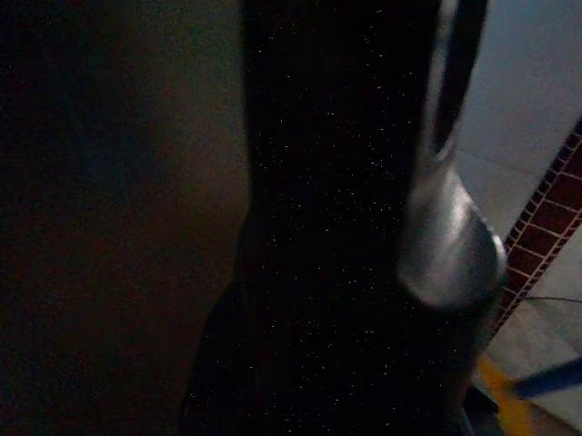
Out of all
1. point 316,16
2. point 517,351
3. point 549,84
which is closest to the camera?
point 316,16

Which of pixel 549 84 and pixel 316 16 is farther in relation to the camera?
pixel 549 84

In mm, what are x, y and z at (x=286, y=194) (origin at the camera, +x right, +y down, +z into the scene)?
(-1, -4, 66)

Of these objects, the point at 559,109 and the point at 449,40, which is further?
the point at 559,109

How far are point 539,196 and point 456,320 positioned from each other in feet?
1.87

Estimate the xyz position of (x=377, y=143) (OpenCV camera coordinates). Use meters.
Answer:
(0.014, -0.012, 0.062)

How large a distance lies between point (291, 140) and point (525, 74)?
0.52 m

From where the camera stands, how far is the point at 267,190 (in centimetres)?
6.8

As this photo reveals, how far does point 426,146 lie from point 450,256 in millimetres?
19

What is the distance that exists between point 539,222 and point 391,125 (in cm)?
59.9

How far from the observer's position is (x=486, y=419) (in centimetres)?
7.6

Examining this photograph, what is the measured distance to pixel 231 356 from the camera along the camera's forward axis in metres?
0.07

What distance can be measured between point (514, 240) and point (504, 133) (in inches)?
7.18

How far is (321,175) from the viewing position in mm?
63

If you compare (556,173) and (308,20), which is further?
(556,173)

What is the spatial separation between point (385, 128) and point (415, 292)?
0.092ft

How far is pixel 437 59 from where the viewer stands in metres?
0.06

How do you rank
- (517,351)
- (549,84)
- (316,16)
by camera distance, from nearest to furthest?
(316,16) < (549,84) < (517,351)

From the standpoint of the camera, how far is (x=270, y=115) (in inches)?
2.55

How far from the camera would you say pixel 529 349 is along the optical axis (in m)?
0.84

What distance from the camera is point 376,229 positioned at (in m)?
0.06

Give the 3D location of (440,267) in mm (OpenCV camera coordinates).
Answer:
(25, 9, 63)

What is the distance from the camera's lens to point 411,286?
6.3cm
